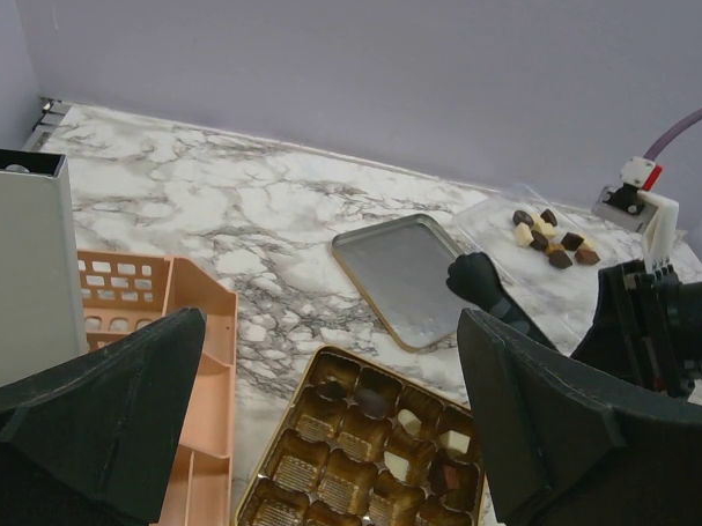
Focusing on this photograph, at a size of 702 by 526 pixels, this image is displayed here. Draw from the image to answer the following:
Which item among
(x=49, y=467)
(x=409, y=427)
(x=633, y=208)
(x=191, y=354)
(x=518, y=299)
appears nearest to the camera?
(x=49, y=467)

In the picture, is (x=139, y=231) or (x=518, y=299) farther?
(x=518, y=299)

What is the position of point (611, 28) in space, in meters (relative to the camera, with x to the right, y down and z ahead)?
(0.359, -0.324, 0.619)

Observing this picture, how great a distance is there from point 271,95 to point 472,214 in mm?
365

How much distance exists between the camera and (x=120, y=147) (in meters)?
0.61

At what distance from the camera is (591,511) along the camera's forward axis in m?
0.07

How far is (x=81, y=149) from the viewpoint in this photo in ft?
1.93

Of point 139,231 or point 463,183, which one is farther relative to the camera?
point 463,183

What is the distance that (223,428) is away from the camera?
0.38 m

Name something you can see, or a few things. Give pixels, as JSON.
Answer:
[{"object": "shallow orange plastic organiser", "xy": [201, 363]}]

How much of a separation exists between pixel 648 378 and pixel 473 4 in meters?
0.51

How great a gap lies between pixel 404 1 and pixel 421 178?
0.27 m

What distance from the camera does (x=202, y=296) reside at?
0.45m

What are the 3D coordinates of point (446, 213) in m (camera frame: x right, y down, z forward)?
(0.153, -0.079, 0.723)

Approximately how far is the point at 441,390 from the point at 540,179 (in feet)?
1.60

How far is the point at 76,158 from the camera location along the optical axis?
574 mm

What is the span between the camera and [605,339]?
0.32 meters

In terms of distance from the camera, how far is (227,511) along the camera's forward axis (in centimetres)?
33.2
